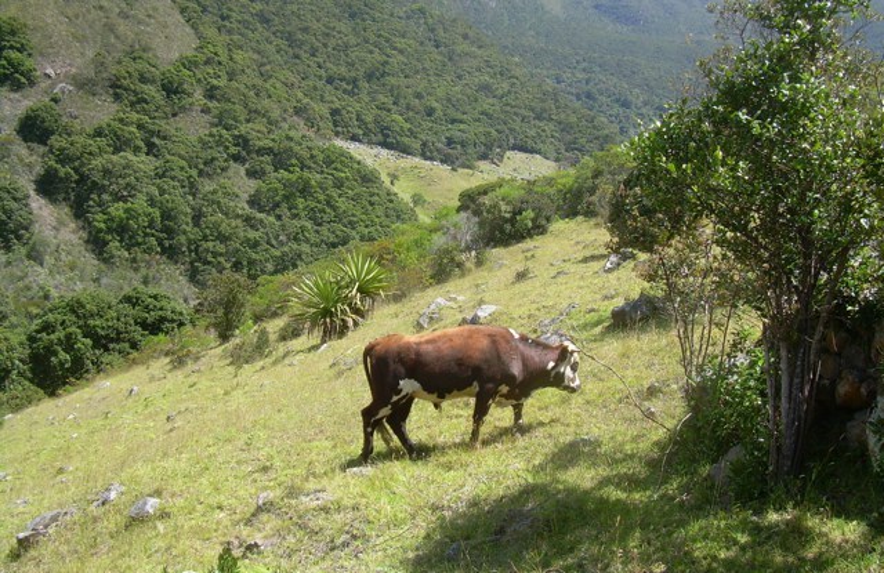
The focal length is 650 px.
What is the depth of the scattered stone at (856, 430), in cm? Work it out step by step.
Opposite edges: (856, 412), (855, 447)
Physical size ~ 31.9 cm
Size in the image = sqrt((856 - 855)**2 + (447 - 412)**2) = 35 px
Distance = focal length * physical size / size in the image = 650 * 31.9 / 35 = 592.4 cm
